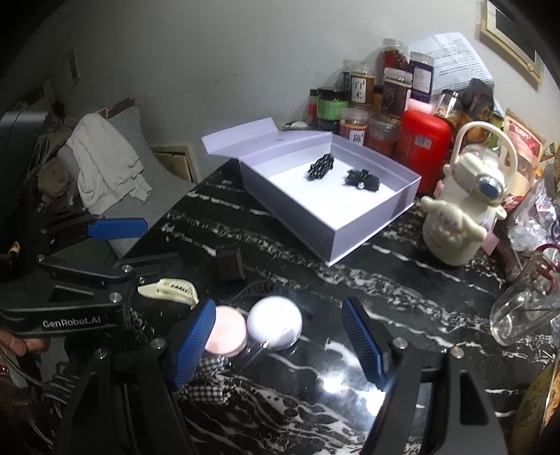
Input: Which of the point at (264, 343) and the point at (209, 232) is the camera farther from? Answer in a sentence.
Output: My answer is the point at (209, 232).
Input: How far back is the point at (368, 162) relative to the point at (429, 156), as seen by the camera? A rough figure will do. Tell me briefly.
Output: Around 9 cm, I think.
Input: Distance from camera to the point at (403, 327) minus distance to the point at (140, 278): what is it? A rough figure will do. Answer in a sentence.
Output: The point at (403, 327) sits 9 cm further back.
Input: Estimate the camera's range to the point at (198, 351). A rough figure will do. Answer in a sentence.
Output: That's 9 cm.
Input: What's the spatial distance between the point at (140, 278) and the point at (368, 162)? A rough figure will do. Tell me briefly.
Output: 42 cm or so.
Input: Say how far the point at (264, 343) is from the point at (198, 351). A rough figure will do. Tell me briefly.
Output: About 10 cm.
